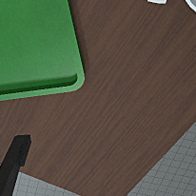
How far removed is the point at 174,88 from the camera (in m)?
0.417

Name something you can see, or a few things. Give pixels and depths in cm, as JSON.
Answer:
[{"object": "tray", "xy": [1, 24], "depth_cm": 37.0}]

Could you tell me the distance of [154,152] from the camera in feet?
1.569

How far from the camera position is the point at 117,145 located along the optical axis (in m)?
0.473

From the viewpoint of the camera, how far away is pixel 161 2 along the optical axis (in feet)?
1.131

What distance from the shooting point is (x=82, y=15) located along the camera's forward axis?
36.5cm

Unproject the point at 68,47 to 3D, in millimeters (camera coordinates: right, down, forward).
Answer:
(-32, -55, 385)

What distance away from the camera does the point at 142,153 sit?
48.0 centimetres

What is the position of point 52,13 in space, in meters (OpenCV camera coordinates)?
(-0.047, -0.088, 0.361)

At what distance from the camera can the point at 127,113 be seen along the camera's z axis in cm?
44.0

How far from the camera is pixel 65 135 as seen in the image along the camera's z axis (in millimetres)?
464
